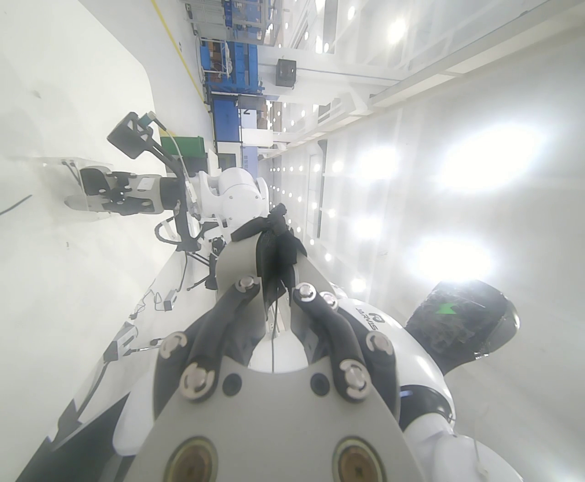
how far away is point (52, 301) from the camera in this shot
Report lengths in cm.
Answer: 28.3 cm
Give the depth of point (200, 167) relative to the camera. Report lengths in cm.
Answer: 274.9 cm
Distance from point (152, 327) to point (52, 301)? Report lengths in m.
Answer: 2.215 m
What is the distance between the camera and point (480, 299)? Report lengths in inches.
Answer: 19.2 in
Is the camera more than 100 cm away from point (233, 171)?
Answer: nope
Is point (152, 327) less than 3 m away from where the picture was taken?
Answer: yep
